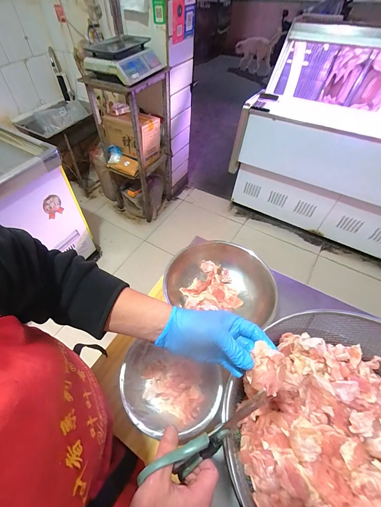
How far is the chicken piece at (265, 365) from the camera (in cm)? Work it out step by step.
Endpoints: (264, 342), (250, 390)
True span ≈ 6.4 cm
Span in pixels = sqrt((264 - 250)^2 + (390 - 342)^2) = 50 px
Focal length ≈ 230 px
Distance from the camera = focal length * true span / span in pixels = 230 * 6.4 / 50 = 29.4 cm
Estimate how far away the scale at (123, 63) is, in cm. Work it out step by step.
Endpoints: (83, 66), (164, 66)
True span ≈ 45.7 cm
Span in pixels = 164 - 83 = 81 px
Distance from the camera = focal length * true span / span in pixels = 230 * 45.7 / 81 = 129.8 cm
